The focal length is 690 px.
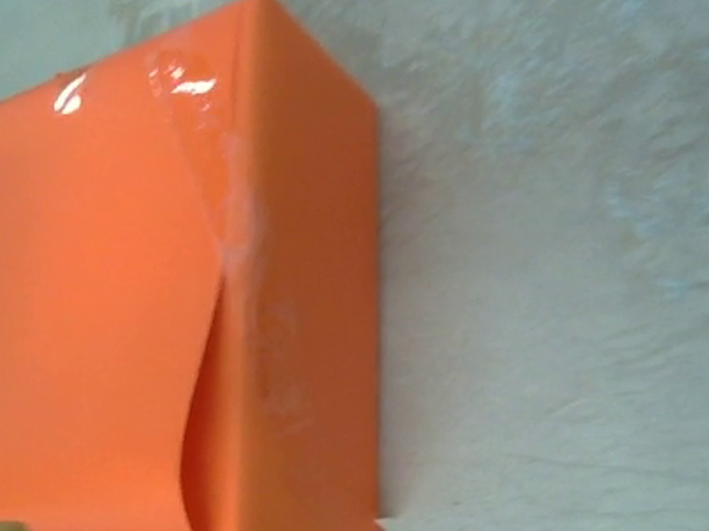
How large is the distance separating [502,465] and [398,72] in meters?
0.140

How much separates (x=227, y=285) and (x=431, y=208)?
0.085 meters

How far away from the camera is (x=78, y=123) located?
0.717ft

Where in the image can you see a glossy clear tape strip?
(219, 153)

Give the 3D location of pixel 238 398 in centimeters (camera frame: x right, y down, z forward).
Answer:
(-2.8, 3.2, 16.6)

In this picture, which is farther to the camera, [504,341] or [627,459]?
[504,341]

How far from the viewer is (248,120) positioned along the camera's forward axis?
0.187 m

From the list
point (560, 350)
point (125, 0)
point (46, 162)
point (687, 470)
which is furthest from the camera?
point (125, 0)

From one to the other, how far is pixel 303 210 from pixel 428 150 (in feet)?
0.197

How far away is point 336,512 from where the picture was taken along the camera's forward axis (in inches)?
7.56

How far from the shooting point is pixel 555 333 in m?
0.200

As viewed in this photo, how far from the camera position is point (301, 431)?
7.21 inches

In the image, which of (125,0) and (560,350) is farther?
(125,0)

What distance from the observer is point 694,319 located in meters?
0.181

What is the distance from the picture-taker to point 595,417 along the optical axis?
7.44 inches

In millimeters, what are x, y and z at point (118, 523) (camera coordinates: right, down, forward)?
(-58, 63, 167)

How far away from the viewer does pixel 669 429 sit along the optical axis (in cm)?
17.8
